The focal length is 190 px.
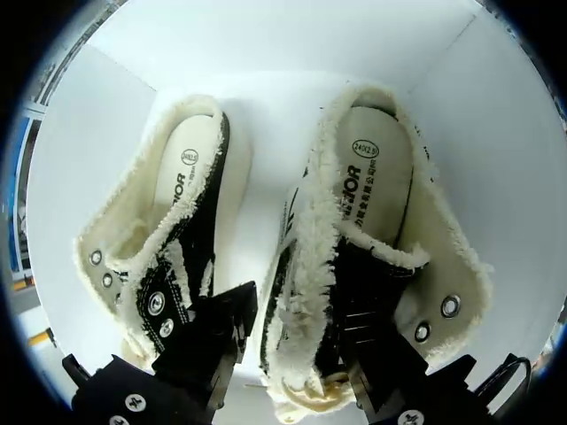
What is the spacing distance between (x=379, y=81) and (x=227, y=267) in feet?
0.73

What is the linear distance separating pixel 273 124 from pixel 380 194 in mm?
101

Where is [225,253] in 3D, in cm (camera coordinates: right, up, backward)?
(-5.2, -2.9, -14.6)

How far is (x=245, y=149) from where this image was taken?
0.14m

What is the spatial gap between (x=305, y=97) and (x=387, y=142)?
0.09m

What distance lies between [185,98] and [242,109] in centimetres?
5.3

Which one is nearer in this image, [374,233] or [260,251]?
[374,233]

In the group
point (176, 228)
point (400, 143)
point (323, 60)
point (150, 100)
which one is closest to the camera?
point (176, 228)

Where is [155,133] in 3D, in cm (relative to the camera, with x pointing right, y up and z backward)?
(-10.2, 6.5, -10.5)

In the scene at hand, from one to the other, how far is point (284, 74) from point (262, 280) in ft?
0.61

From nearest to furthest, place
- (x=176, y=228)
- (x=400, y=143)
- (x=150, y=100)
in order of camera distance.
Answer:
(x=176, y=228), (x=400, y=143), (x=150, y=100)

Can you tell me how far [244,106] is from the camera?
0.14 metres

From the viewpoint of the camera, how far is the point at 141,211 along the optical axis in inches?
4.33

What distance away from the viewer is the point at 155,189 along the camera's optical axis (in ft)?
0.40

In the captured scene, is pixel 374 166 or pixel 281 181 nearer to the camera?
pixel 374 166

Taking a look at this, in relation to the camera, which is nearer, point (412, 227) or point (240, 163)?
point (412, 227)

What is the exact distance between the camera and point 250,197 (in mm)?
144

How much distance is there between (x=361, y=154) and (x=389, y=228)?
4.6 cm

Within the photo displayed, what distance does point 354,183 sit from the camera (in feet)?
0.33

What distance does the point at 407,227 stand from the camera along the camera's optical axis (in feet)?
0.30

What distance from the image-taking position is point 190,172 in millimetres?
119

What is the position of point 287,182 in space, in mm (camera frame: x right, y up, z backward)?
(-1, 27, -142)

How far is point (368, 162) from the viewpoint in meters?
0.10
